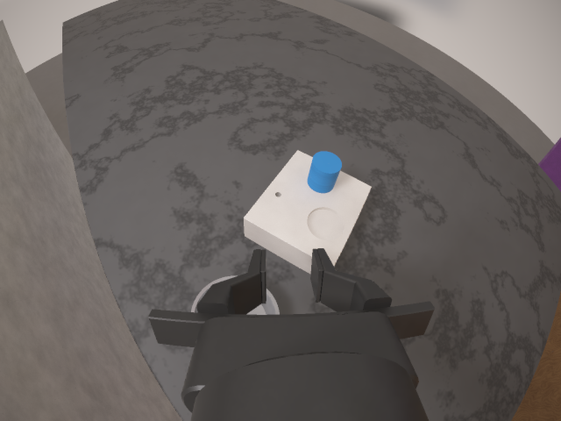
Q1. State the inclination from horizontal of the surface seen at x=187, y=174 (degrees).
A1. 0

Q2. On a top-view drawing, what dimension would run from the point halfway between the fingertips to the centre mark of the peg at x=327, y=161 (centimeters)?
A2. 12

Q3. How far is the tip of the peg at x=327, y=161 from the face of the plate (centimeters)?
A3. 3

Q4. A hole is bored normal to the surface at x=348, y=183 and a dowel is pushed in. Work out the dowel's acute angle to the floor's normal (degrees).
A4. 0

